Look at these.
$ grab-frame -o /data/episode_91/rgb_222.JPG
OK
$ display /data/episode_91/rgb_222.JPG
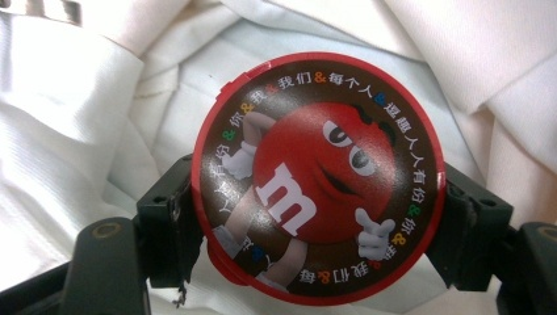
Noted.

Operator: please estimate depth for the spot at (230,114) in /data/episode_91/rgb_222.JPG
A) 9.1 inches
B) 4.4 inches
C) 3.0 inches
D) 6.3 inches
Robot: C
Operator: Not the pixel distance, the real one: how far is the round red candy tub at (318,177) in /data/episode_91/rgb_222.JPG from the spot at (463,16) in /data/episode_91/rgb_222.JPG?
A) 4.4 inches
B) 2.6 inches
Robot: A
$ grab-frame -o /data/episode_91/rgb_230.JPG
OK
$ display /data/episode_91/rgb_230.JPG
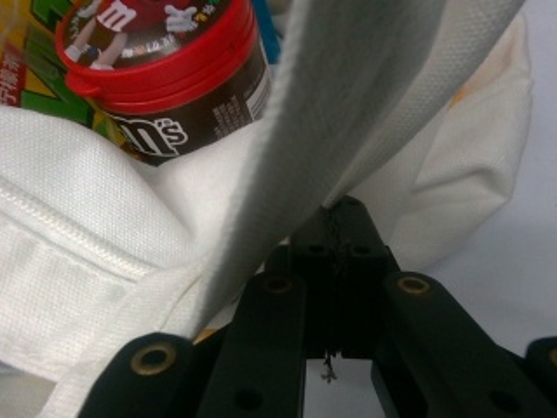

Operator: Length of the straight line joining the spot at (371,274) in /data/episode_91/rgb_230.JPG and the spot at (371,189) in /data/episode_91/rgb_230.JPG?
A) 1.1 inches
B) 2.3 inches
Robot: B
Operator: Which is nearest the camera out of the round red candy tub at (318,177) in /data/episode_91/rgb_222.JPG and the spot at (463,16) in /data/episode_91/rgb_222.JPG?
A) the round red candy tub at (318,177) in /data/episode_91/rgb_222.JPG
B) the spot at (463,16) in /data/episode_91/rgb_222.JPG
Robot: A
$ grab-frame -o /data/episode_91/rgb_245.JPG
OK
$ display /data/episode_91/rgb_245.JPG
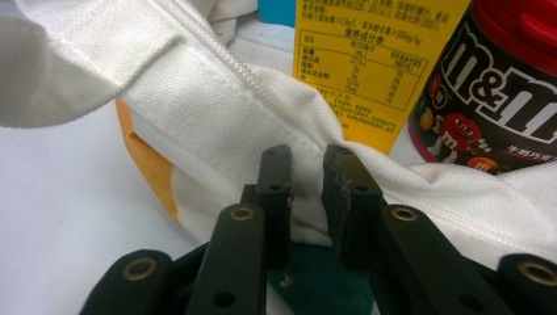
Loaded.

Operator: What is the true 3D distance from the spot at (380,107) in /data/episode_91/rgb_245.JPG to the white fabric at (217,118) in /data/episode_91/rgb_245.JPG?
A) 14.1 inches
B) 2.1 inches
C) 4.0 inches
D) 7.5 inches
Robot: B
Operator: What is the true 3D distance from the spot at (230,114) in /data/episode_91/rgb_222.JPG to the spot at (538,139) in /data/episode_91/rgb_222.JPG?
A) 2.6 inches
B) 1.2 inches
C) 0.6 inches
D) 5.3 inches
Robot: D
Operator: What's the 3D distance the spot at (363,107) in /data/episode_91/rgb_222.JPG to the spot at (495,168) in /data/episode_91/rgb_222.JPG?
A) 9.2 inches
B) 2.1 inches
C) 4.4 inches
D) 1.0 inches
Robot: C
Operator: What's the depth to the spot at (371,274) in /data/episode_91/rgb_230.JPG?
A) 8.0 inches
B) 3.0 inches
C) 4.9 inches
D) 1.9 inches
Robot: B
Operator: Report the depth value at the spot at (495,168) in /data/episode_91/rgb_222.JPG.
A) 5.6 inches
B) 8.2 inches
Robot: A
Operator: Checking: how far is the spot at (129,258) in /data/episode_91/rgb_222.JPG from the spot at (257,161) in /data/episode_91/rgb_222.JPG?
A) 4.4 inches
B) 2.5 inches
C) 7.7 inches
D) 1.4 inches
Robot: D
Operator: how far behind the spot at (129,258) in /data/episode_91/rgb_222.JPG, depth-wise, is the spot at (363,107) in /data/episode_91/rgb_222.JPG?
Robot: 0.8 inches.
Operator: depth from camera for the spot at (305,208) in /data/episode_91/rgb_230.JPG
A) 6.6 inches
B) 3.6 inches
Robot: B
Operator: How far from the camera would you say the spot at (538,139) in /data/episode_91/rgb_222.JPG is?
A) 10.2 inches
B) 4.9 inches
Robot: B
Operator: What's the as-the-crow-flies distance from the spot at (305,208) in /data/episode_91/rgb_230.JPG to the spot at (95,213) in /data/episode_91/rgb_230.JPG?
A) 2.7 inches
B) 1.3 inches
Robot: A
